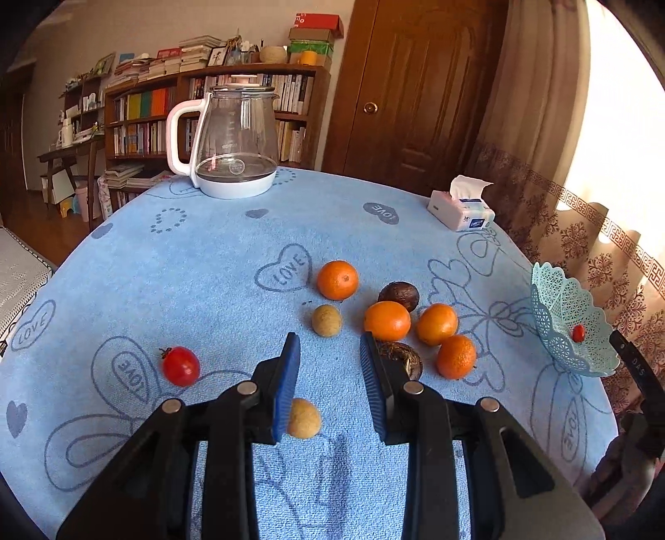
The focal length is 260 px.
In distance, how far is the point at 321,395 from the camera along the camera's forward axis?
17.5cm

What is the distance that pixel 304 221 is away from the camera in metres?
0.357

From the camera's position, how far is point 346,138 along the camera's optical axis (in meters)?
1.290

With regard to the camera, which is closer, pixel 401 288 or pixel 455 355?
pixel 455 355

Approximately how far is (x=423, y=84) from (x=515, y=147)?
61.4 cm

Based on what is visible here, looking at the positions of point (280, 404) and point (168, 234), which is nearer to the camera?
point (280, 404)

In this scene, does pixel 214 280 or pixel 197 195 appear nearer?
pixel 214 280

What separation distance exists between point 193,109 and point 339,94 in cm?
114.7

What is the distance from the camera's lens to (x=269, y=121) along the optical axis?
1.205 feet

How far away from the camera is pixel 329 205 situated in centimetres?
41.5

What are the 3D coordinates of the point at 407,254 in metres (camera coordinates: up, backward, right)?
(0.028, -0.343, 0.108)

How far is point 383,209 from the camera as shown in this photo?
451 mm

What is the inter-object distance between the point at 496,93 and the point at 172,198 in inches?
53.26

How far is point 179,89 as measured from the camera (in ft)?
3.206

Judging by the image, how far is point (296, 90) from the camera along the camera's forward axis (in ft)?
3.352

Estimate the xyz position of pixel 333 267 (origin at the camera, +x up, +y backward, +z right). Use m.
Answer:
(0.006, -0.244, 0.004)

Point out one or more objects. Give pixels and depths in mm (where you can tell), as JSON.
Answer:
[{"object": "tissue pack", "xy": [461, 208], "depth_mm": 424}, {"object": "tan fruit", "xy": [304, 418], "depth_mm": 140}, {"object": "glass kettle", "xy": [233, 141]}, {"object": "wooden door", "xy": [416, 92], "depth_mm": 1065}, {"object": "red cherry tomato", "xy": [180, 366], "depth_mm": 144}, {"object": "bookshelf", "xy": [200, 112]}]

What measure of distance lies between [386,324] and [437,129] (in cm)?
139.1
